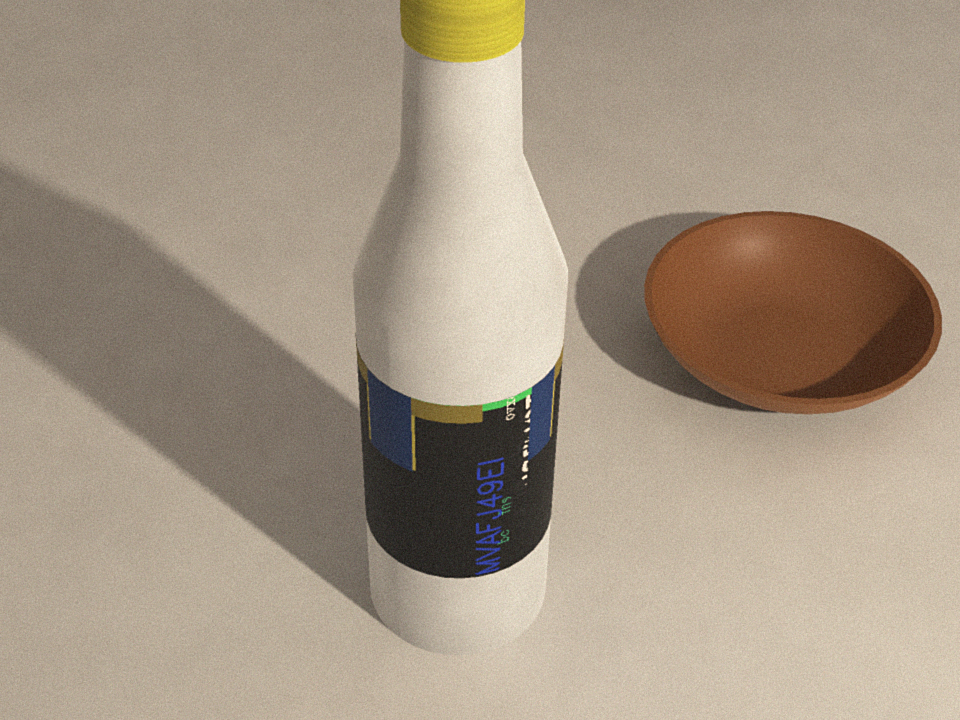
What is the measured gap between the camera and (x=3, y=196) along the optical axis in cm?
66.0

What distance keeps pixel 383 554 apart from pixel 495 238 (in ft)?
0.43

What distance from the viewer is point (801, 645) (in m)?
0.49

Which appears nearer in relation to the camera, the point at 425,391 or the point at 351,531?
the point at 425,391

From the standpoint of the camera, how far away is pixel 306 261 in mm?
630

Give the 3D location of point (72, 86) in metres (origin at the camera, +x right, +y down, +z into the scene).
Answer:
(-0.200, -0.135, 0.726)

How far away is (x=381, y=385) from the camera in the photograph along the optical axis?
412 millimetres

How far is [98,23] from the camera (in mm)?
770

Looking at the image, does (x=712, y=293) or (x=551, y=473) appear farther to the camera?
(x=712, y=293)

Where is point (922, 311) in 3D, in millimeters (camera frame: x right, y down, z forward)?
(173, -19, 577)

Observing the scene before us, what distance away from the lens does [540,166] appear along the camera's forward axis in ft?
2.24

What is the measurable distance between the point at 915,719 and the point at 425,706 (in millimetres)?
155

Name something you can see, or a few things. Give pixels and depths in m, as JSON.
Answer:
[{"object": "bottle", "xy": [459, 343], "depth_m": 0.389}]

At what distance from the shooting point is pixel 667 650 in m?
0.49

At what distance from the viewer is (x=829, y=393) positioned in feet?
1.87

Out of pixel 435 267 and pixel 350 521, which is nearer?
pixel 435 267

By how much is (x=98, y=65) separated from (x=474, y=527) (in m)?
0.41

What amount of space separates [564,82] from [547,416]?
34.5cm
